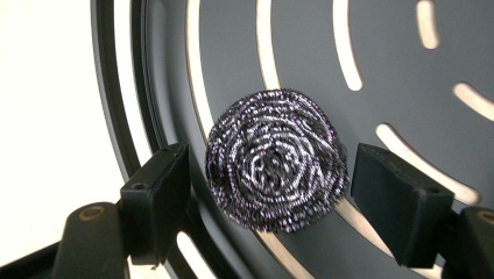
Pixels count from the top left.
Q: Does the round steel scrubber stretch wider than 7 centimetres?
A: No
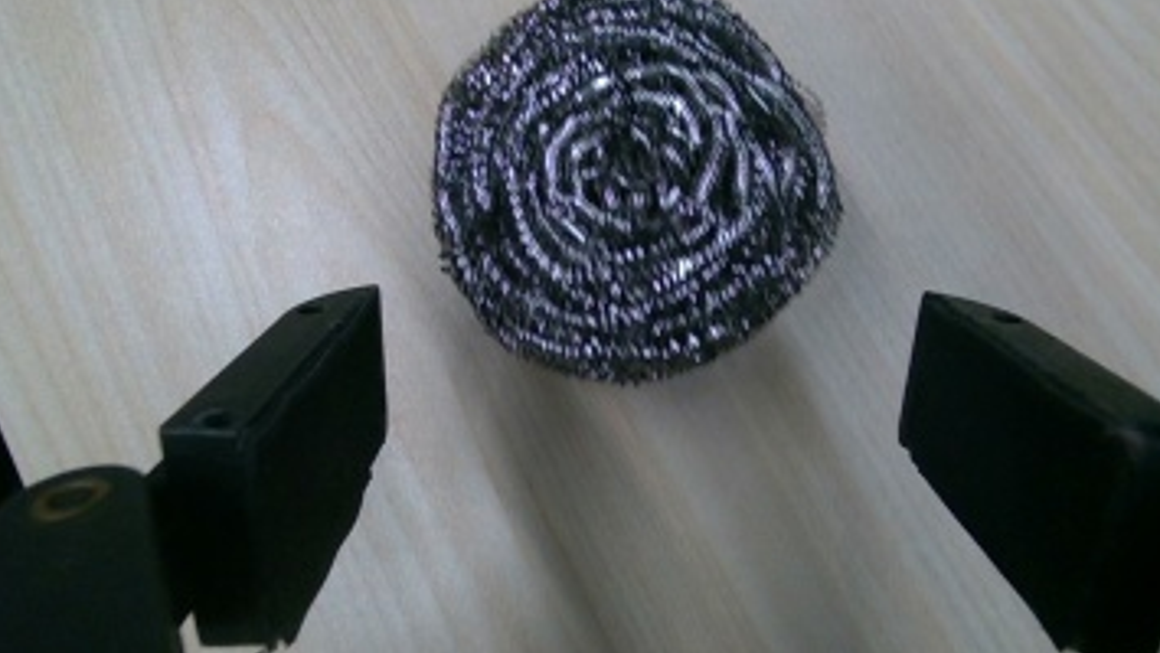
Q: Does the scourer stretch wider than 3 centimetres?
A: Yes
